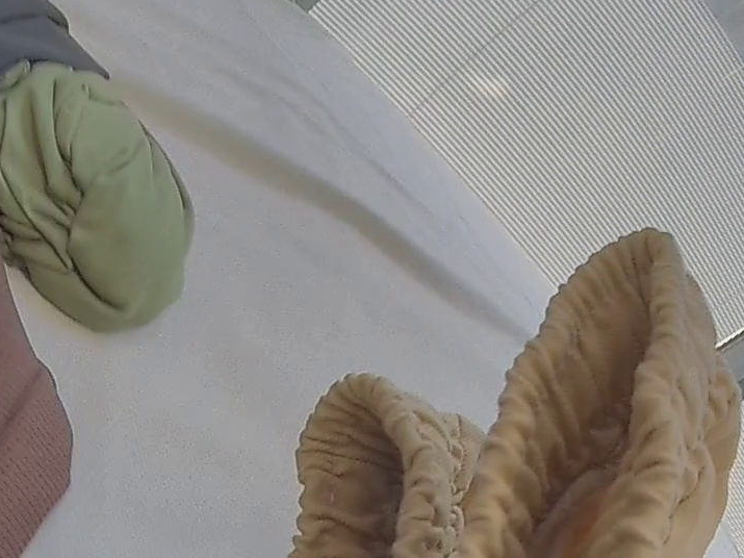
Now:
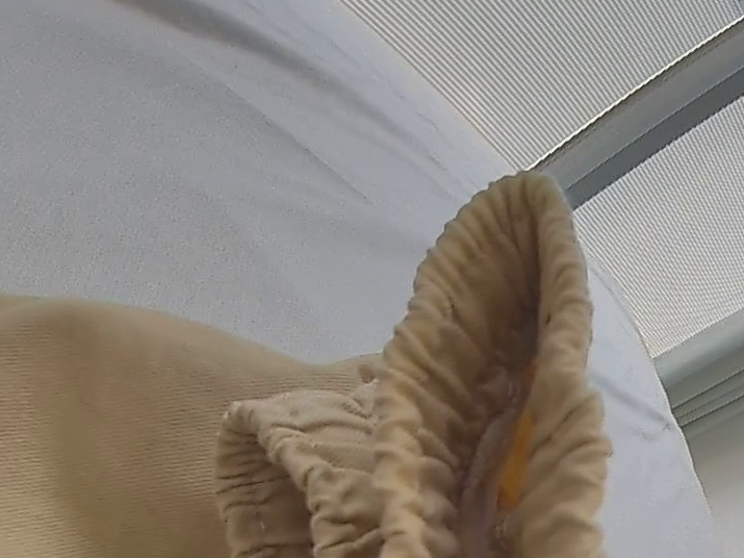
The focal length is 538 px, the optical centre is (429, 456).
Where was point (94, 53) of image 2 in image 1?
[431, 355]
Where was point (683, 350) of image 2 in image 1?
out of view
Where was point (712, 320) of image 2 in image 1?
out of view
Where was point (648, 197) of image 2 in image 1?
out of view
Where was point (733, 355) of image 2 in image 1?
out of view
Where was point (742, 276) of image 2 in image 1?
out of view
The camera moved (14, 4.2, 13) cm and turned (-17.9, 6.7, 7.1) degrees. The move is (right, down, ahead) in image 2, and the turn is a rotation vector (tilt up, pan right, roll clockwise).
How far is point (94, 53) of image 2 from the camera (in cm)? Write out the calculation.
In image 1: (431, 355)
Lens distortion: too large to triangulate
Depth by eye ≈ 24.6 cm
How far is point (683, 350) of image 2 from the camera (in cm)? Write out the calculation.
In image 1: out of view, so can't triangulate
Depth by eye ≈ 158.8 cm
